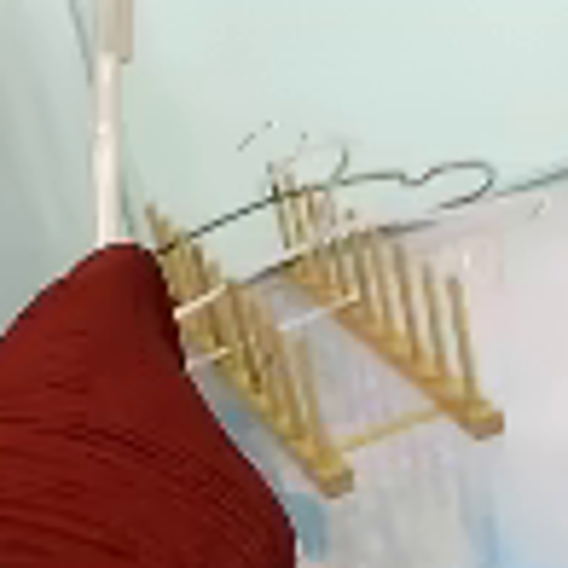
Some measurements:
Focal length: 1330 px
<question>How far does the camera sit from the surface at column 350, row 153 in meters? Just the number.</question>
<answer>1.33</answer>
<question>How far is the surface at column 443, row 136 from me, looking through this camera in meters? Just the number.</question>
<answer>1.35</answer>
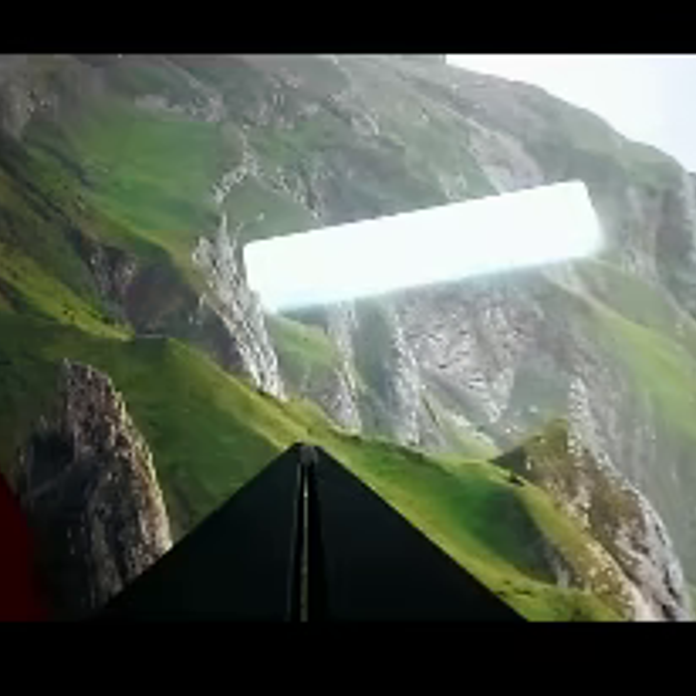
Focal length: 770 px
<question>How far does the camera sit from the surface at column 113, row 295 in meters? Just the number.</question>
<answer>0.51</answer>
<question>How far is the surface at column 339, row 288 from me, looking through this camera in meters? Just the number.</question>
<answer>0.50</answer>
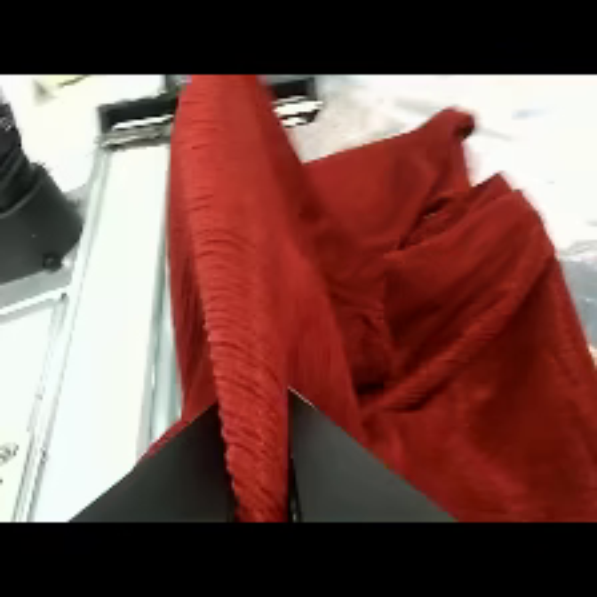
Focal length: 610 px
<question>How far does the camera sit from the surface at column 150, row 281 in meters? Just the number.</question>
<answer>0.58</answer>
<question>How far is the surface at column 422, row 417 from me, looking through this camera in meters? Just the number.</question>
<answer>0.39</answer>
